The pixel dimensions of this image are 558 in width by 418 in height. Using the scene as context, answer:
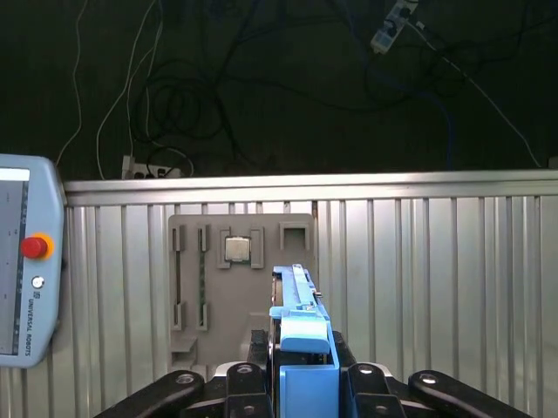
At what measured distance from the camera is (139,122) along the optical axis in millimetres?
1332

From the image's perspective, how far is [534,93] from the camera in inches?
51.61

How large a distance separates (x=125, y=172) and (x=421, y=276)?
115.6cm

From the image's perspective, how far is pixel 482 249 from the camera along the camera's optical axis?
1.604ft

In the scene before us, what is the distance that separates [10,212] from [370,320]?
52.4 cm

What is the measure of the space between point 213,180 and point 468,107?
1218mm

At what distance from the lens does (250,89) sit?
4.325 ft

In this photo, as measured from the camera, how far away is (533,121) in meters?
1.316

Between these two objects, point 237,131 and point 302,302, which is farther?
point 237,131

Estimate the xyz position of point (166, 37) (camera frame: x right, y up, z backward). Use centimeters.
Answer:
(-43.6, 68.3, -132.1)

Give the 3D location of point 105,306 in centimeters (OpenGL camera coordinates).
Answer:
(-25.3, -13.6, -50.1)

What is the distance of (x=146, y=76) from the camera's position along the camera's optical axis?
4.354ft

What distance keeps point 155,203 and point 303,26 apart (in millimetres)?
1103

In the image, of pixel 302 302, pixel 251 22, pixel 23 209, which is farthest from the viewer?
pixel 251 22

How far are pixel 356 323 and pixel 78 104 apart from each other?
4.472 feet

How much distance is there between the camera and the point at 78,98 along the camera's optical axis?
1337mm

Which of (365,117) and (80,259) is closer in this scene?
(80,259)

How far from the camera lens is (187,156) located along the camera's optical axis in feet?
4.363

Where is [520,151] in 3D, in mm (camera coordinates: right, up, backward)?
(939, 243, -1323)

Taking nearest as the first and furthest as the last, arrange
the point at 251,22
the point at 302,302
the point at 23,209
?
the point at 302,302
the point at 23,209
the point at 251,22

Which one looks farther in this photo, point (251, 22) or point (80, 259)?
point (251, 22)

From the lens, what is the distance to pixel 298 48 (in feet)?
4.298

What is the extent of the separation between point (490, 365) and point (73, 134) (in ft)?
4.903
